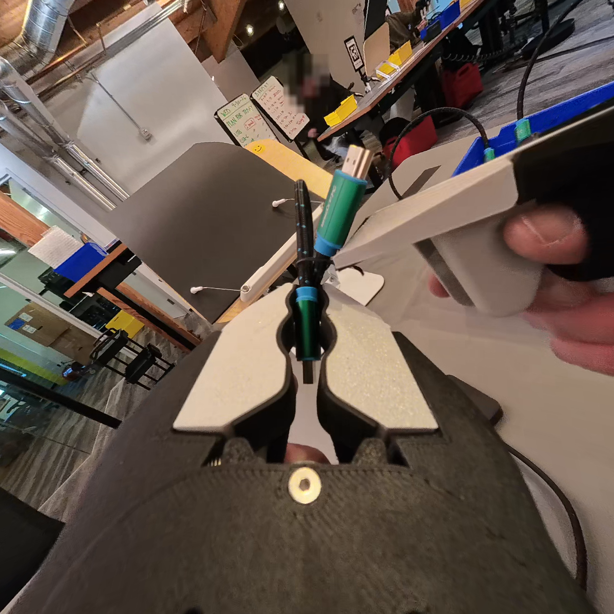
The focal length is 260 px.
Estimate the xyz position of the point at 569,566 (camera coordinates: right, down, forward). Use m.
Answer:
(0.176, 0.174, 0.173)

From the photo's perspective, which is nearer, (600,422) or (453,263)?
(453,263)

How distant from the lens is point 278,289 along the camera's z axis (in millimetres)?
118

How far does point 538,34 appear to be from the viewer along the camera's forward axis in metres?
2.680

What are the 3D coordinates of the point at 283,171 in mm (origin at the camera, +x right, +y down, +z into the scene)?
(-44, -254, 483)

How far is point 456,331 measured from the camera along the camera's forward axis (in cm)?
33.5

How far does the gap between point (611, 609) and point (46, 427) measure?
6172 mm

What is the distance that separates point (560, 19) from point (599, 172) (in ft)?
5.976

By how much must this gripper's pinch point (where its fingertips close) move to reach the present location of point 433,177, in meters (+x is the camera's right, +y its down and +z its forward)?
(0.315, -0.313, 0.501)

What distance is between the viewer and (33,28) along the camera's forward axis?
2.201m

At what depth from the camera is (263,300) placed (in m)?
0.111

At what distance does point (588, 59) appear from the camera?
1.916 metres

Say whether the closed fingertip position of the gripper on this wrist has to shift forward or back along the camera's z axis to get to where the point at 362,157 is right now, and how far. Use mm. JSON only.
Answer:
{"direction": "back", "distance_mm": 49}

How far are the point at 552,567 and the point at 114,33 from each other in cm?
524.9

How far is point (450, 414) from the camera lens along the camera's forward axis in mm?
66

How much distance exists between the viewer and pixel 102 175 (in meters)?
3.396

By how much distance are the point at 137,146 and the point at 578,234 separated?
4939 millimetres

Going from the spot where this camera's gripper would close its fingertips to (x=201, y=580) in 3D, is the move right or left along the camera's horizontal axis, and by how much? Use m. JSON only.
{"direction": "left", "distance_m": 0.016}

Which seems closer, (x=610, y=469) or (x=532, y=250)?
(x=532, y=250)

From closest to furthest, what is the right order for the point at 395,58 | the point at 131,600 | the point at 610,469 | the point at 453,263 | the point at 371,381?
the point at 131,600
the point at 371,381
the point at 453,263
the point at 610,469
the point at 395,58

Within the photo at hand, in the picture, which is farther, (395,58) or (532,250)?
(395,58)

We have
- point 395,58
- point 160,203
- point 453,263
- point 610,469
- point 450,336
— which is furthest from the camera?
point 395,58

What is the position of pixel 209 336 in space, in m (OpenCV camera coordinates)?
(-0.034, 0.011, 0.091)

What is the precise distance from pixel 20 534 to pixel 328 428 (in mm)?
1186

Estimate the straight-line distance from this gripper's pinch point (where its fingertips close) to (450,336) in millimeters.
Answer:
272

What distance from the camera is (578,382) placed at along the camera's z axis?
23.1 centimetres

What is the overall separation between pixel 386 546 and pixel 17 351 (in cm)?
656.6
